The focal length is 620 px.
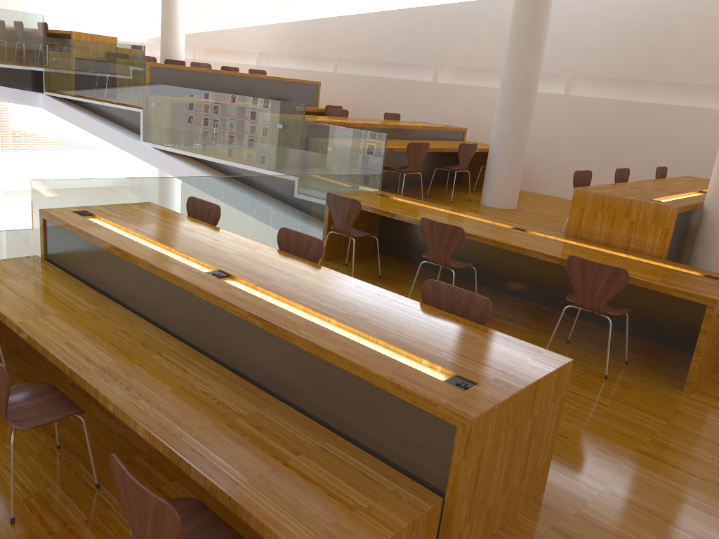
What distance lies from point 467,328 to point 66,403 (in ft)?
5.94

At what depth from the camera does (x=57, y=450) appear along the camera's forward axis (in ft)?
9.99

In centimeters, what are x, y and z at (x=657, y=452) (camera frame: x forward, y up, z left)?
(304, -89, -145)

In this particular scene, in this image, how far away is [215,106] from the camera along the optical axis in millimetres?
7359

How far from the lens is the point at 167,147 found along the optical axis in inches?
316

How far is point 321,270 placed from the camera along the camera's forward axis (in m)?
3.28

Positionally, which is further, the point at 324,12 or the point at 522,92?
the point at 324,12

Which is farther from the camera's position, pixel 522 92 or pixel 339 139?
pixel 522 92

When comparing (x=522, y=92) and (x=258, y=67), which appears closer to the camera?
(x=522, y=92)

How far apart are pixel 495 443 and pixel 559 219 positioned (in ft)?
17.5

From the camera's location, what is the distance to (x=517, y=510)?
2.45m

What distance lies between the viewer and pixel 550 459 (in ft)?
8.50

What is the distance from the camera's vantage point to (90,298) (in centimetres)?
338

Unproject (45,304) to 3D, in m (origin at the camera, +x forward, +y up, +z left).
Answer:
(3.23, -0.18, 1.63)

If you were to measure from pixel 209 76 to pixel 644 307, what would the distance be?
671cm

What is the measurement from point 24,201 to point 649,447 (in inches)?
588

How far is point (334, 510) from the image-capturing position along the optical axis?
6.29 feet

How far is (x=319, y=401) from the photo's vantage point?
2.40 meters

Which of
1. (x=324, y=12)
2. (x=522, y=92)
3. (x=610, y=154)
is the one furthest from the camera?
(x=324, y=12)

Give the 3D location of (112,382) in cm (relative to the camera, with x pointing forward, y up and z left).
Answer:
(253, -46, 100)

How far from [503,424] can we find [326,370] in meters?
0.67

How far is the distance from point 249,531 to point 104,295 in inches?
62.8

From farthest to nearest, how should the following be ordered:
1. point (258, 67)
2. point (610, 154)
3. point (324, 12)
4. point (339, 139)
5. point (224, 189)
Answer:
1. point (258, 67)
2. point (324, 12)
3. point (610, 154)
4. point (339, 139)
5. point (224, 189)
